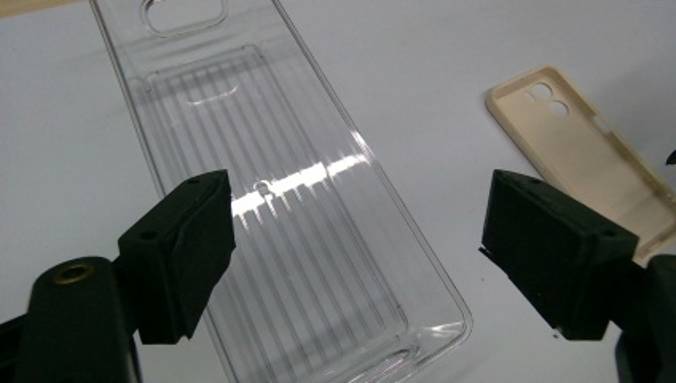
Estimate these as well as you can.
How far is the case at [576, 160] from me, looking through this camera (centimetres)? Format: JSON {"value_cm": 28.1}
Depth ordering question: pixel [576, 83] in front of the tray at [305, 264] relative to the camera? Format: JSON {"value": false}
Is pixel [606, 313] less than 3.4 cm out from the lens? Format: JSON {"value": false}
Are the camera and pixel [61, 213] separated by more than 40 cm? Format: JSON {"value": false}
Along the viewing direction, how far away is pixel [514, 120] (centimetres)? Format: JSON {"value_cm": 28.8}
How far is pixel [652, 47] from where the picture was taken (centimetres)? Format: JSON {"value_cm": 34.7}
